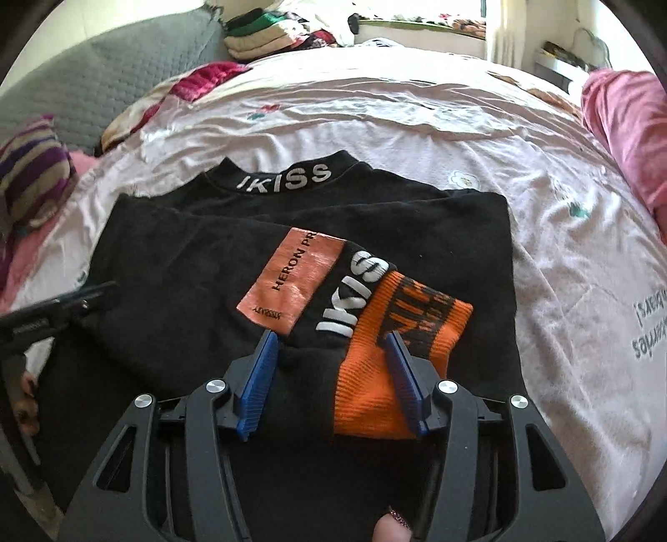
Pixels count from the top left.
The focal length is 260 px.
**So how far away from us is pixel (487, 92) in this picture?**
Roughly 35.4 centimetres from the viewpoint.

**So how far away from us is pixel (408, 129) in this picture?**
Roughly 27.6 centimetres from the viewpoint.

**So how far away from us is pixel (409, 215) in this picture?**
Roughly 16.7 centimetres from the viewpoint.

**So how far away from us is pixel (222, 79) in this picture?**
Roughly 73.7 centimetres from the viewpoint.

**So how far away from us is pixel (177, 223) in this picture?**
Roughly 19.1 centimetres from the viewpoint.

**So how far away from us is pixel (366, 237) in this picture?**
Roughly 16.4 centimetres from the viewpoint.

